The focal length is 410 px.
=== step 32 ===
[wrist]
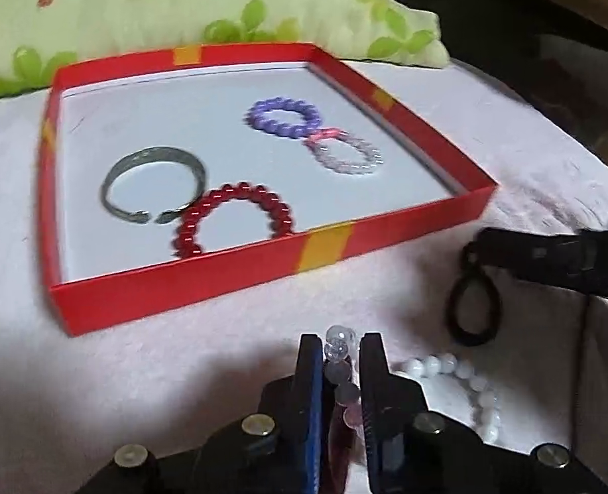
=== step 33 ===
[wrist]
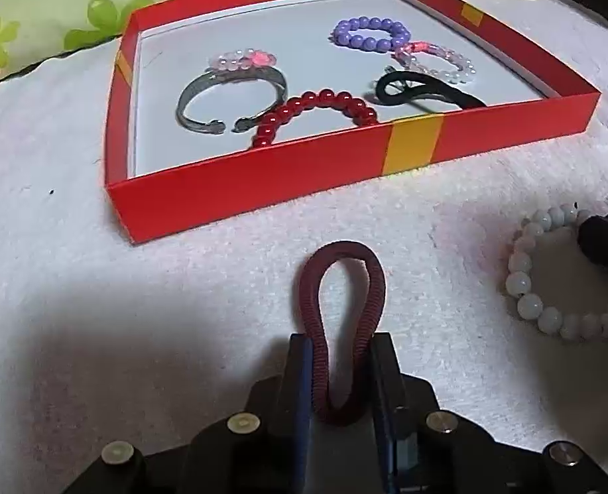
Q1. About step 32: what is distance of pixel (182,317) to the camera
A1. 6.9 inches

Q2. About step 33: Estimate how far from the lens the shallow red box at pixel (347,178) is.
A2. 6.8 inches

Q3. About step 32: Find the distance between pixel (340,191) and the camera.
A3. 10.1 inches

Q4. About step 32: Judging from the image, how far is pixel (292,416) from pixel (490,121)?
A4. 18.2 inches

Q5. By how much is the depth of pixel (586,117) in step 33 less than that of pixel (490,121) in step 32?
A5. 9.7 inches

